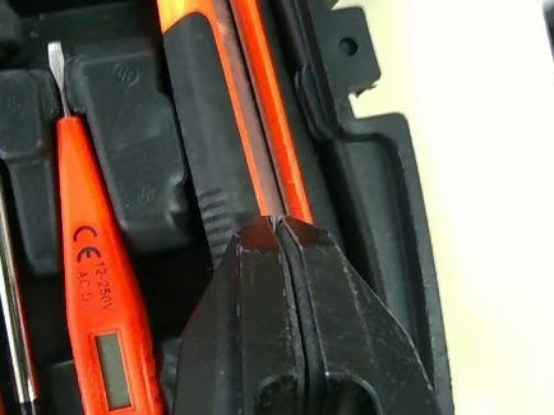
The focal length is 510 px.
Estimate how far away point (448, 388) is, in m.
0.112
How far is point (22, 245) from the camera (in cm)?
11.1
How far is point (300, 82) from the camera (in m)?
0.118
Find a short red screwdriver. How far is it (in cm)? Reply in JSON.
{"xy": [101, 322], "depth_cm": 10.3}
